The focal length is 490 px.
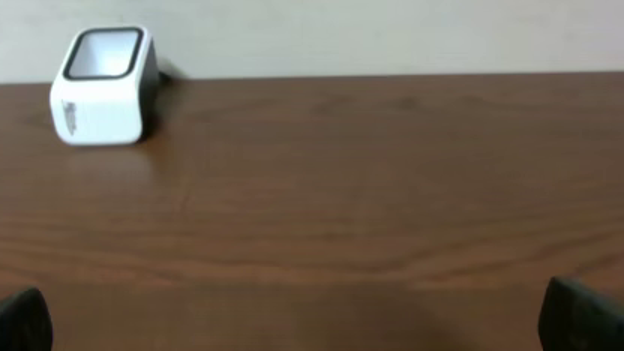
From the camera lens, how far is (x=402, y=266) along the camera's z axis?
33.3 cm

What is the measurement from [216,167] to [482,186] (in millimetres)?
227

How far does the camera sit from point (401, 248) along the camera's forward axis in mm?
348

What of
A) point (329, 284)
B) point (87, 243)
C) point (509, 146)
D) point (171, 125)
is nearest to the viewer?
point (329, 284)

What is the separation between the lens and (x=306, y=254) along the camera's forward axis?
13.51 inches

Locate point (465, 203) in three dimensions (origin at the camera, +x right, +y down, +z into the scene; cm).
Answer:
(11.9, 2.1, 38.7)

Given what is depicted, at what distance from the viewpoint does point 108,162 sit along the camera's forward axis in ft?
1.46

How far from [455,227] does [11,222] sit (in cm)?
34.4

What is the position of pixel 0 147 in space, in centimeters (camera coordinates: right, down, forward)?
(-31.3, -2.8, 47.0)

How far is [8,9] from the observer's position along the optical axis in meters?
0.55

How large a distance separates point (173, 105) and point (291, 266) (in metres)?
0.29

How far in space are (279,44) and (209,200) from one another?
0.828ft

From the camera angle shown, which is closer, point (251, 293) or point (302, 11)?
point (251, 293)

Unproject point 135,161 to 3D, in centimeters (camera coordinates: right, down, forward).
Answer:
(-16.5, -1.3, 44.7)

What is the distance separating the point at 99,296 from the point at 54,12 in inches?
15.58

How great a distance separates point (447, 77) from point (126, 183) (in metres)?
0.39

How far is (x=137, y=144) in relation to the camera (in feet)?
1.54

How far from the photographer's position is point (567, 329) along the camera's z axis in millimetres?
91

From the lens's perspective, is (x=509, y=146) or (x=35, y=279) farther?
(x=509, y=146)

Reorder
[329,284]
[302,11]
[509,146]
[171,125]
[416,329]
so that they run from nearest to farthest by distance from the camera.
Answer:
[416,329]
[329,284]
[509,146]
[171,125]
[302,11]

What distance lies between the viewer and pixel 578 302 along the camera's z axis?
0.288 feet

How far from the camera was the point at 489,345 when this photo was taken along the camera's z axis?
0.28 meters

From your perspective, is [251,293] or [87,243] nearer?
[251,293]
